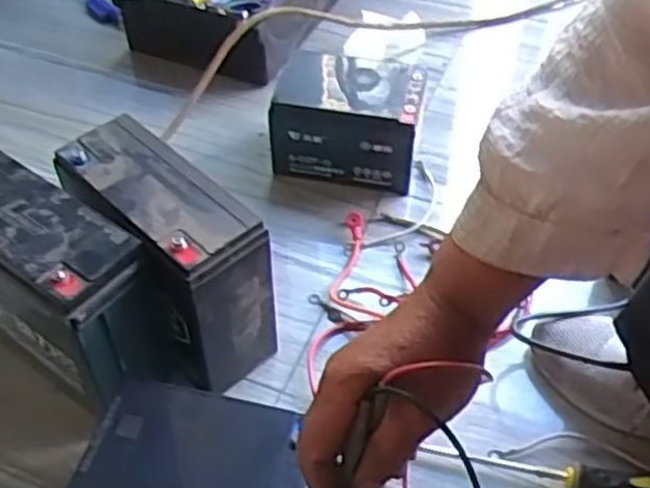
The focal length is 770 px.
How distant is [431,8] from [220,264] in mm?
721

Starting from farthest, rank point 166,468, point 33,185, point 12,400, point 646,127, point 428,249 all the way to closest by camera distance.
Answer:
point 428,249 > point 12,400 > point 33,185 > point 166,468 > point 646,127

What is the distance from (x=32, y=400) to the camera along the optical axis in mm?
670

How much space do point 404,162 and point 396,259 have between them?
11.6 centimetres

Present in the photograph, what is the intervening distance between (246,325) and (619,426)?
0.33 m

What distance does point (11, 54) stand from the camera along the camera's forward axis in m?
1.03

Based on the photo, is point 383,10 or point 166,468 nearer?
point 166,468

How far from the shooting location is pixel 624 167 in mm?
330

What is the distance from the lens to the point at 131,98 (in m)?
0.97

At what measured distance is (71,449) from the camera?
641 millimetres

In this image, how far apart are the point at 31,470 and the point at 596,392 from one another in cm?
47.8

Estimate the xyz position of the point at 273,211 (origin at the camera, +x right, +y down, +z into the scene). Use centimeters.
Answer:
(-5.6, -3.5, 83.6)

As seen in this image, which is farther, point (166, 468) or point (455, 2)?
point (455, 2)

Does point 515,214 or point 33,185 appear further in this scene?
point 33,185

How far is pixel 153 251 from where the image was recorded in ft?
1.84

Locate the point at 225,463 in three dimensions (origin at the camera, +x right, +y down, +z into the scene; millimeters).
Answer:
(-68, 149, 519)

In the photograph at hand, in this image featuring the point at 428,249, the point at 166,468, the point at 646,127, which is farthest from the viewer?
the point at 428,249

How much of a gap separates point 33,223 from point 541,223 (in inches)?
15.04

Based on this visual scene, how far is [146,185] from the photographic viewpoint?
60.8 cm

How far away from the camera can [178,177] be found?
0.61 metres

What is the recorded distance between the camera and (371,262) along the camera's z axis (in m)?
0.79

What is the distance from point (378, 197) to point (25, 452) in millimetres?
443

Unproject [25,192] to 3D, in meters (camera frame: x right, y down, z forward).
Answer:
(-0.234, -0.040, 0.595)
